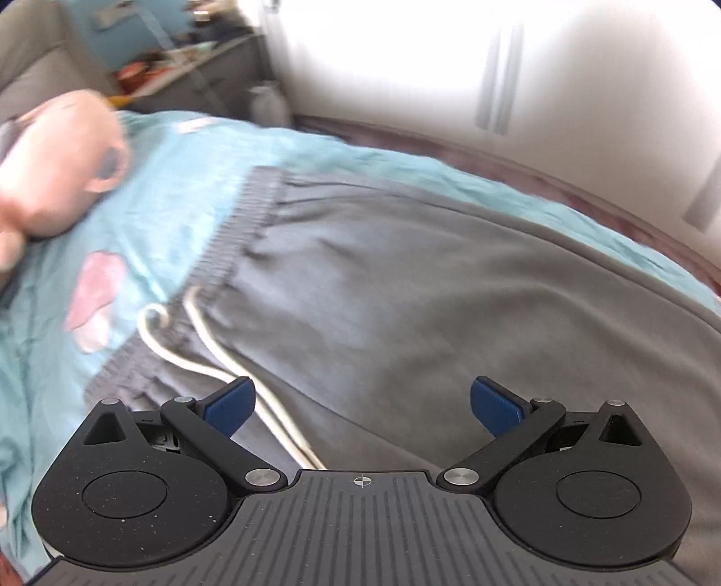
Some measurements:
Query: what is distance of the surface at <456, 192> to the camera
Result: 14.6 inches
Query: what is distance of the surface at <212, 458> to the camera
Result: 2.6 inches
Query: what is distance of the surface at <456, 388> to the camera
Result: 8.4 inches
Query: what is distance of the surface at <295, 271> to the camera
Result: 10.7 inches
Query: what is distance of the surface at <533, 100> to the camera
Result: 34.4 inches
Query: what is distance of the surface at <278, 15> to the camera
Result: 38.8 inches
